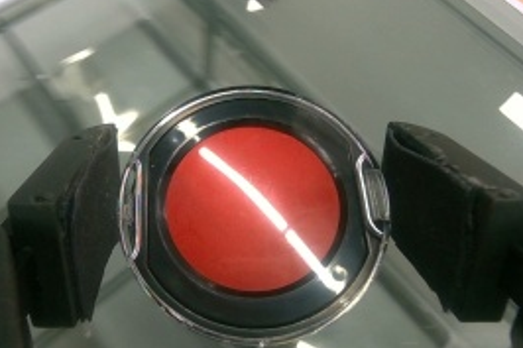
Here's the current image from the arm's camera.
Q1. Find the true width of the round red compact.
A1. Roughly 53 mm.

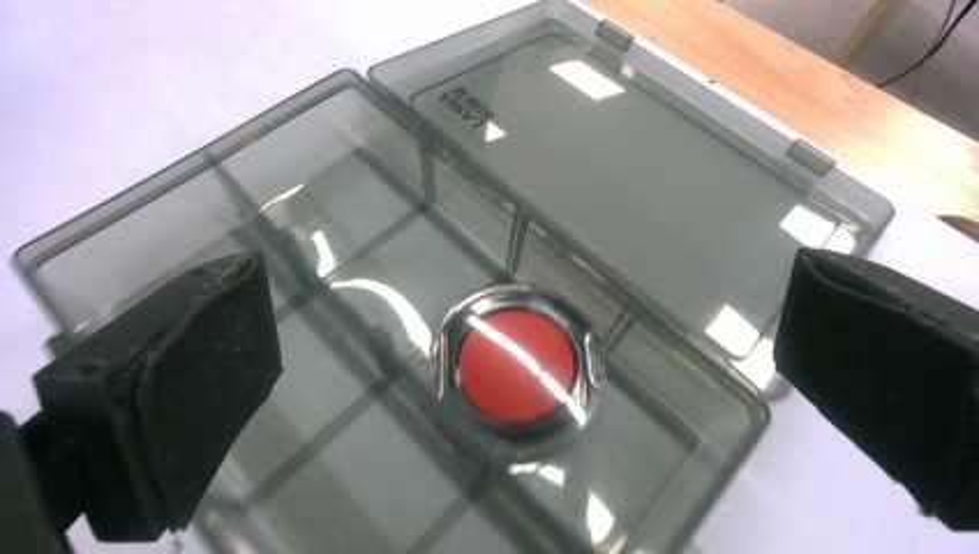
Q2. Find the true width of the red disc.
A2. Roughly 41 mm.

